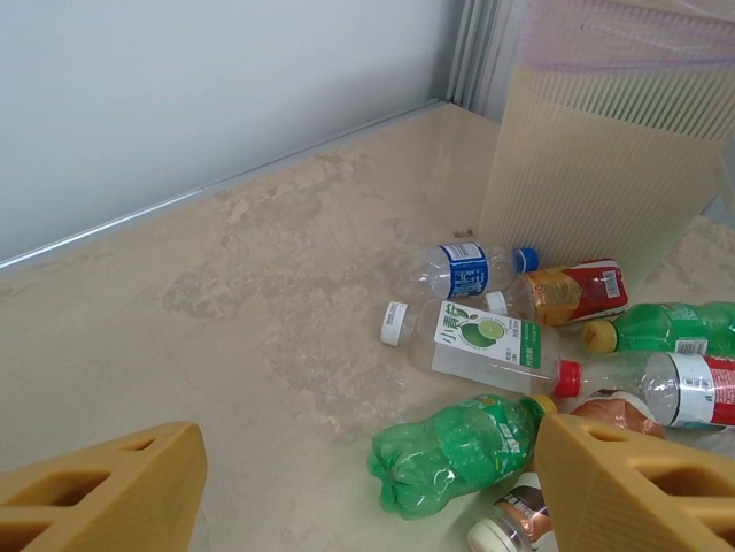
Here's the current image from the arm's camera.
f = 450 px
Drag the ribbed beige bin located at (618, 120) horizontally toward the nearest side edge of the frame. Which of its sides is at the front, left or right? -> right
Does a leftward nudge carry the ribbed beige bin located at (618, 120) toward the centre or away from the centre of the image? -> toward the centre
